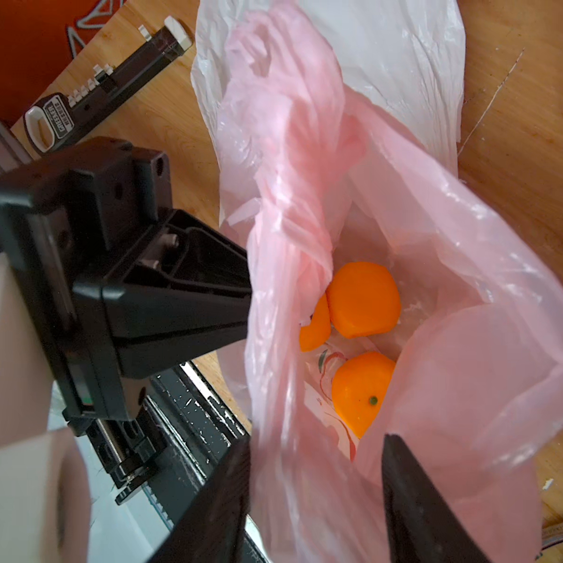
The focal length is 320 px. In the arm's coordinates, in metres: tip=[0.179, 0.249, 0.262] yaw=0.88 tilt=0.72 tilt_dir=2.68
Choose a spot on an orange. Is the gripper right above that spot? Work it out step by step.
Orange: pixel (362, 376)
Going straight down, the gripper lands at: (362, 389)
Offset right in the picture: about 0.000 m
Offset up in the picture: about 0.011 m
Picture right, in the arm's axes = (cos(yaw), sin(yaw)) = (cos(0.88), sin(0.88)) = (0.637, 0.771)
Picture up, in the arm's axes = (-sin(yaw), cos(yaw)) = (-0.771, 0.637)
Move = offset right * picture right + offset up * picture up = 0.000 * (0.637, 0.771) + 0.011 * (-0.771, 0.637) = (-0.008, 0.007) m
Goal = tip + move = (0.179, 0.249) + (-0.008, 0.007) = (0.171, 0.256) m
Distance to move = sqrt((-0.008)^2 + 0.007^2) = 0.011 m
Lined up (within 0.02 m)? 0.011 < 0.02, so yes
